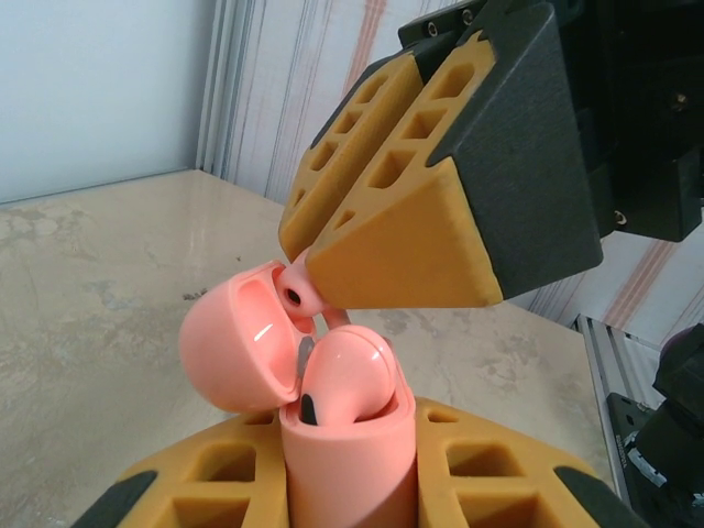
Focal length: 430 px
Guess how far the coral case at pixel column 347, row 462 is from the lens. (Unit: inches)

Approx. 2.3 in

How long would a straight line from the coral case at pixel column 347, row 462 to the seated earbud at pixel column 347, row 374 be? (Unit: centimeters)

Approx. 1.2 cm

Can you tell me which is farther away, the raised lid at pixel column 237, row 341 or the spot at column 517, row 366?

The spot at column 517, row 366

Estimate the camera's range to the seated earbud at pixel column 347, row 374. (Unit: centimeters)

Approx. 6.5 cm

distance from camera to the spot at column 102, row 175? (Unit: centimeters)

Approx. 72.6 cm

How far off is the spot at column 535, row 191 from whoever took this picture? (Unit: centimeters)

Approx. 8.7 cm

